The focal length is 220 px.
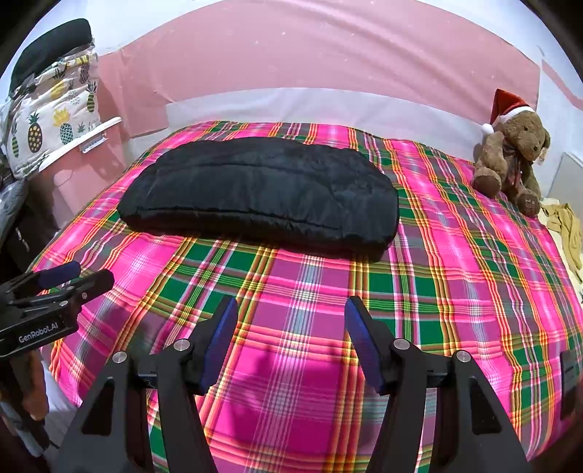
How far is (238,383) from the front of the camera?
19.1cm

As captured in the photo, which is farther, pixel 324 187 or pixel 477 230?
pixel 477 230

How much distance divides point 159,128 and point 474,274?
129.9 centimetres

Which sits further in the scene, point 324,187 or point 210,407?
point 324,187

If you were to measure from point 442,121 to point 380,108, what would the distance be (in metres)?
0.25

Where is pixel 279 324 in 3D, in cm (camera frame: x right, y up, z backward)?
(-1.1, -9.1, -24.5)

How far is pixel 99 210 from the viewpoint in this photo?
0.40 meters

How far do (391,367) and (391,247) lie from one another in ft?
0.97

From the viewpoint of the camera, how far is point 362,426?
15.7 centimetres

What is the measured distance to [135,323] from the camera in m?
0.22

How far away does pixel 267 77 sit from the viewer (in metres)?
0.66

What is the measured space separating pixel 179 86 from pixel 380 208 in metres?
0.98

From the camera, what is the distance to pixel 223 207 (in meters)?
0.30

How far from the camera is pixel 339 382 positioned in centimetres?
19.4

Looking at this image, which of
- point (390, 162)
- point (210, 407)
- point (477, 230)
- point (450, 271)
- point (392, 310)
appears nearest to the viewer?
point (210, 407)

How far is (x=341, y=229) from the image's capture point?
28.5 cm

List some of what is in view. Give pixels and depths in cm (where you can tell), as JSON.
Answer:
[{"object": "Santa hat", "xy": [506, 104]}, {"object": "pineapple-print cushion", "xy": [51, 120]}, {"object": "black padded garment", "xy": [262, 193], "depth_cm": 29.6}]

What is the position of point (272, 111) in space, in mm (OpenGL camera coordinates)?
(-65, 512, -753)
